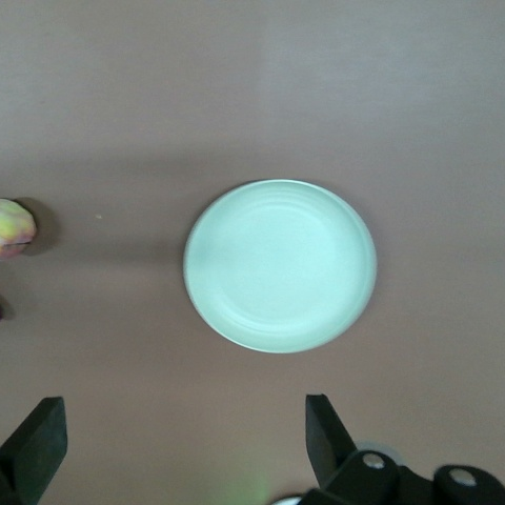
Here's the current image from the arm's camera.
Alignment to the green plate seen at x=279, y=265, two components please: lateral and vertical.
Right by 9.7 cm, up by 0.5 cm
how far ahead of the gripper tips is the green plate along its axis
Approx. 34.9 cm
